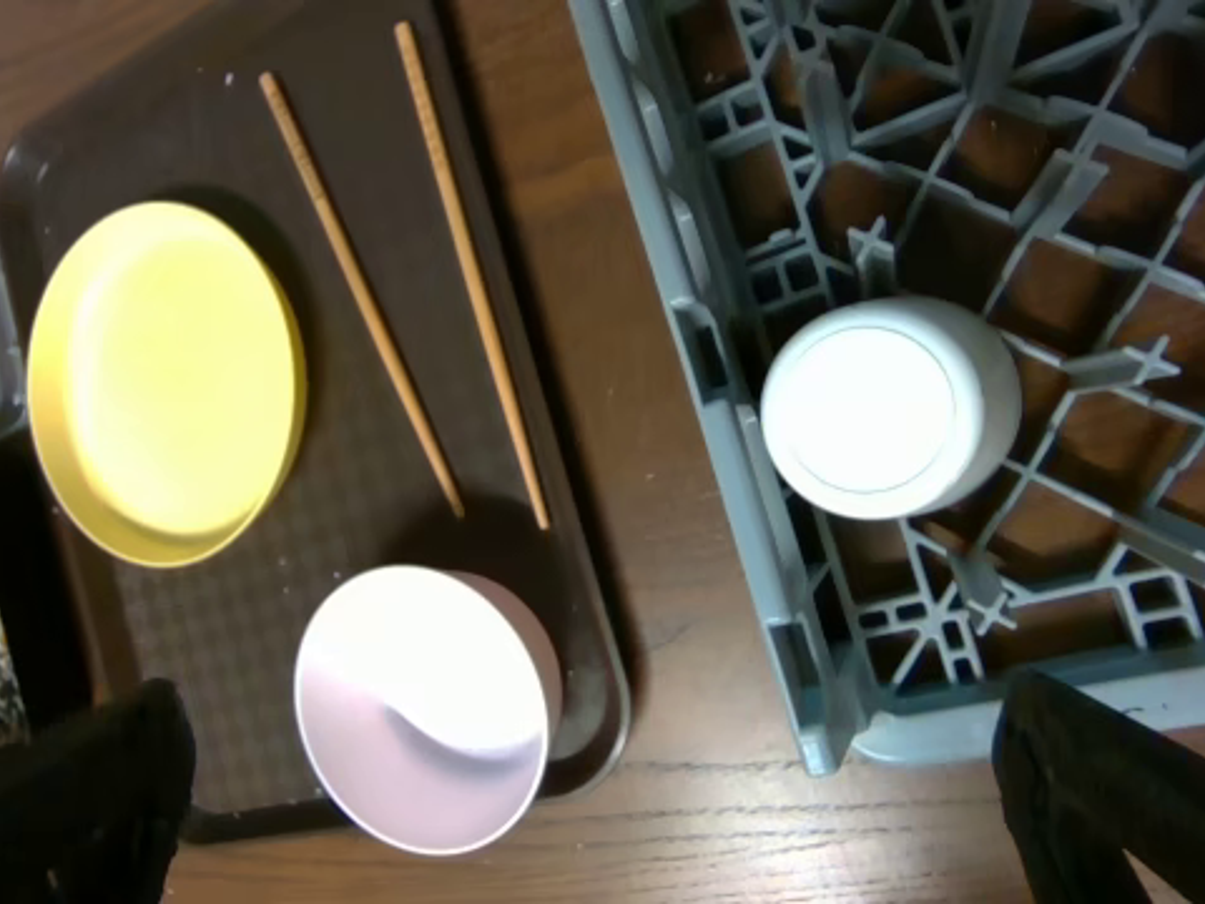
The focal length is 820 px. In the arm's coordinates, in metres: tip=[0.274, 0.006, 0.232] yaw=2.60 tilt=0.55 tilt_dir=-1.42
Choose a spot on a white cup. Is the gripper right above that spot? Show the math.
White cup: pixel (894, 380)
Spot straight below the gripper: (763, 566)
Gap right in the image ≈ 0.034 m
Gap up in the image ≈ 0.051 m
Image right, in the arm's axes = (cos(yaw), sin(yaw)) = (cos(2.60), sin(2.60)) = (-0.857, 0.516)
Image up, in the arm's axes = (-sin(yaw), cos(yaw)) = (-0.516, -0.857)
Move = gap right * image right + gap up * image up = 0.034 * (-0.857, 0.516) + 0.051 * (-0.516, -0.857) = (-0.055, -0.026) m
Target = tip + move = (0.274, 0.006) + (-0.055, -0.026) = (0.219, -0.020) m
Distance to move = sqrt((-0.055)^2 + (-0.026)^2) = 0.061 m
Lined up (within 0.02 m)? 0.061 >= 0.02, so no
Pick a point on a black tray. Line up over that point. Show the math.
Black tray: pixel (164, 134)
Spot straight below the gripper: (763, 566)
Gap right in the image ≈ -0.328 m
Gap up in the image ≈ 0.194 m
Image right, in the arm's axes = (cos(yaw), sin(yaw)) = (cos(2.60), sin(2.60)) = (-0.857, 0.516)
Image up, in the arm's axes = (-sin(yaw), cos(yaw)) = (-0.516, -0.857)
Move = gap right * image right + gap up * image up = -0.328 * (-0.857, 0.516) + 0.194 * (-0.516, -0.857) = (0.181, -0.336) m
Target = tip + move = (0.274, 0.006) + (0.181, -0.336) = (0.455, -0.330) m
Distance to move = sqrt(0.181^2 + (-0.336)^2) = 0.382 m
Lined up to begin with (within 0.02 m)? 0.382 >= 0.02, so no
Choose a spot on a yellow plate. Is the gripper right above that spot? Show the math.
Yellow plate: pixel (164, 355)
Spot straight below the gripper: (763, 566)
Gap right in the image ≈ -0.329 m
Gap up in the image ≈ 0.077 m
Image right, in the arm's axes = (cos(yaw), sin(yaw)) = (cos(2.60), sin(2.60)) = (-0.857, 0.516)
Image up, in the arm's axes = (-sin(yaw), cos(yaw)) = (-0.516, -0.857)
Move = gap right * image right + gap up * image up = -0.329 * (-0.857, 0.516) + 0.077 * (-0.516, -0.857) = (0.242, -0.236) m
Target = tip + move = (0.274, 0.006) + (0.242, -0.236) = (0.516, -0.230) m
Distance to move = sqrt(0.242^2 + (-0.236)^2) = 0.338 m
Lined up (within 0.02 m)? 0.338 >= 0.02, so no
